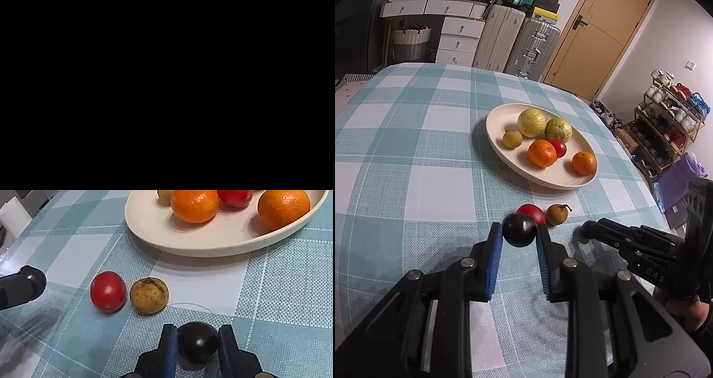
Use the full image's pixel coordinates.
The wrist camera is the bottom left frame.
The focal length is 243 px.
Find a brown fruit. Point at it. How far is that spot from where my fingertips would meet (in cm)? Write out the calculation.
Where the fingertips would meet: at (198, 341), depth ≈ 12.9 cm
Brown fruit: at (149, 295), depth ≈ 16.5 cm
Ahead = object depth - fingertip depth = 16.5 - 12.9 = 3.6 cm
Right of the fingertips ≈ -3.4 cm
Down from the fingertips ≈ -2.2 cm
Straight-line distance = √(ahead² + right² + down²) = √(3.6² + (-3.4)² + (-2.2)²) = 5.4 cm
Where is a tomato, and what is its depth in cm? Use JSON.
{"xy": [107, 290], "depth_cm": 17.8}
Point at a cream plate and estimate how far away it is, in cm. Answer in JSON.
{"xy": [224, 246], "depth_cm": 16.5}
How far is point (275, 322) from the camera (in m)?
0.150
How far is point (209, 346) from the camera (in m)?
0.129
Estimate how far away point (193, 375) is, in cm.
14.3
